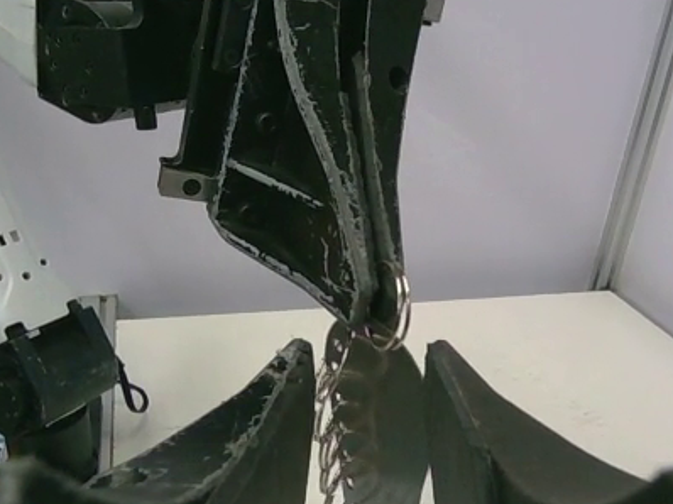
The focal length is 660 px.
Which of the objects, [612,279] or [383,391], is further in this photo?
[612,279]

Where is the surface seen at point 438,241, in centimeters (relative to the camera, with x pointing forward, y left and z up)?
(92.8, -14.5, 1.5)

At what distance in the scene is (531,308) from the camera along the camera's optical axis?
0.896m

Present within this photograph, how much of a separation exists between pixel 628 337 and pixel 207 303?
0.560m

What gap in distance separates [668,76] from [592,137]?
0.418 ft

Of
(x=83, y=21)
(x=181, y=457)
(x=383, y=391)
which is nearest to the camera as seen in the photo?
(x=181, y=457)

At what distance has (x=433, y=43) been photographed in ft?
2.639

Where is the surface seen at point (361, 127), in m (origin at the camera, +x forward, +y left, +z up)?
(0.191, -0.007, 0.036)

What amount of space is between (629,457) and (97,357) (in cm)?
49.9

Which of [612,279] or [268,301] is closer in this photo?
[268,301]

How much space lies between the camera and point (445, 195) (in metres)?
0.900

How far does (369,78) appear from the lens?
20.0 centimetres

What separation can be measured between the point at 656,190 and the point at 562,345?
294mm

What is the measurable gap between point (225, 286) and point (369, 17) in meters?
0.696

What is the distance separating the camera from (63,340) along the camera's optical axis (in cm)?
48.7

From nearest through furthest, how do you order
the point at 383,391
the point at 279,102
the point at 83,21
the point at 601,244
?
the point at 383,391 < the point at 279,102 < the point at 83,21 < the point at 601,244

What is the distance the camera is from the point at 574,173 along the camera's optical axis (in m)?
0.939

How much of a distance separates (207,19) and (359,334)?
0.117 m

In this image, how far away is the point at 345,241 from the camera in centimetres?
17.1

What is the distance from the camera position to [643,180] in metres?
0.942

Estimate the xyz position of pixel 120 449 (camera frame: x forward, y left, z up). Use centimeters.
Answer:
(58.5, 19.0, -17.4)

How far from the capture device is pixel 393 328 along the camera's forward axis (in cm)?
16.5

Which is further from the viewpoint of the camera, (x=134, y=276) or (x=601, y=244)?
(x=601, y=244)
